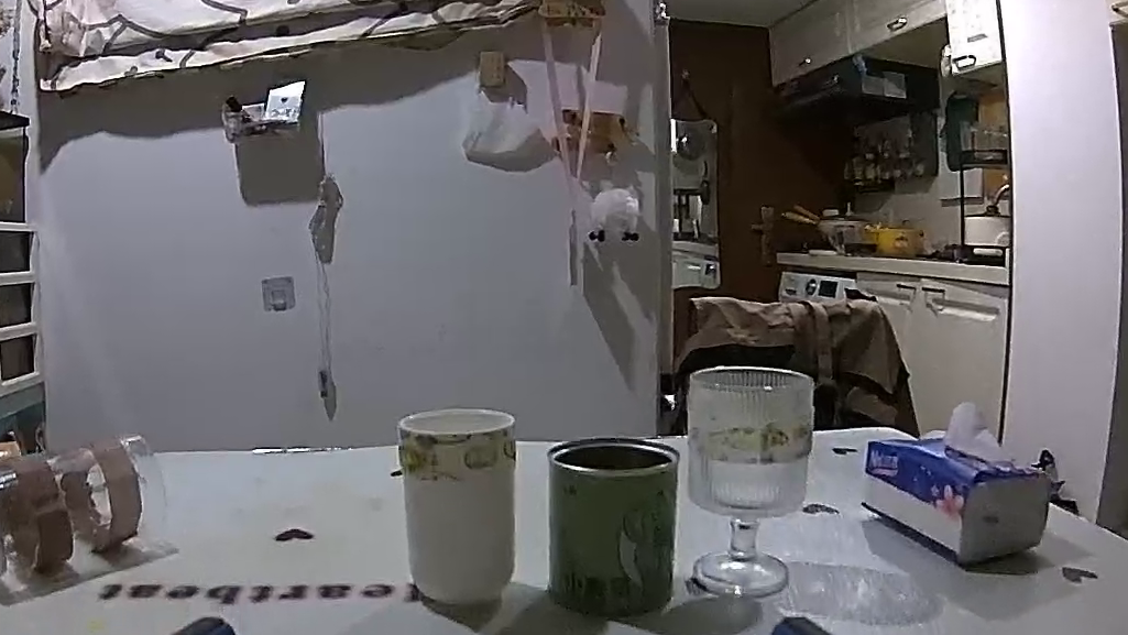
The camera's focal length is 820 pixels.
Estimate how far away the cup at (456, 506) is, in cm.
44.4
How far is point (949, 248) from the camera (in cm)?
265.4
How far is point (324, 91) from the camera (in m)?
1.286
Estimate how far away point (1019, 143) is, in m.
1.701
